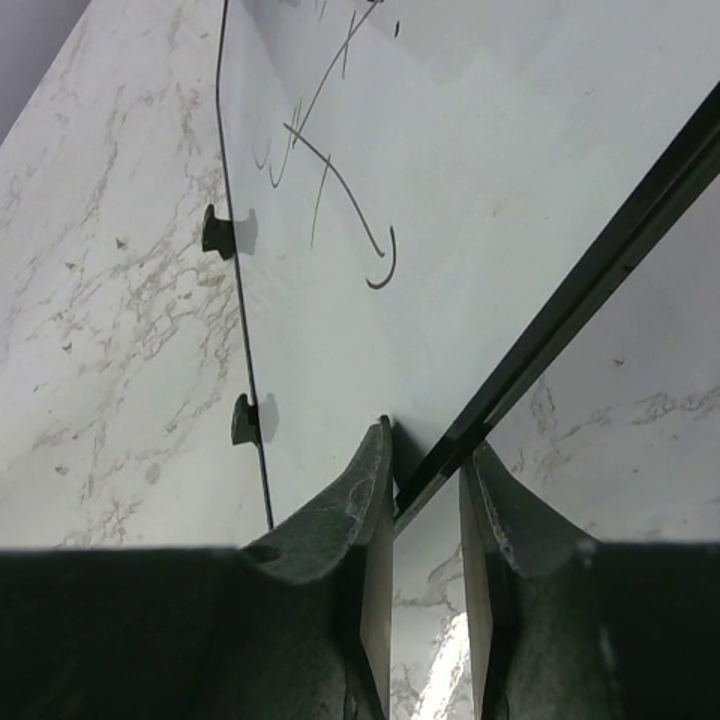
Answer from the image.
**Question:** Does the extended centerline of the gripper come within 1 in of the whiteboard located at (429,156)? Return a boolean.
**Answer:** False

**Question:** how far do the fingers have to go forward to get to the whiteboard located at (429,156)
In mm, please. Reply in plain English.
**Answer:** The approach depth from the fingertips to the whiteboard located at (429,156) is about 41 mm.

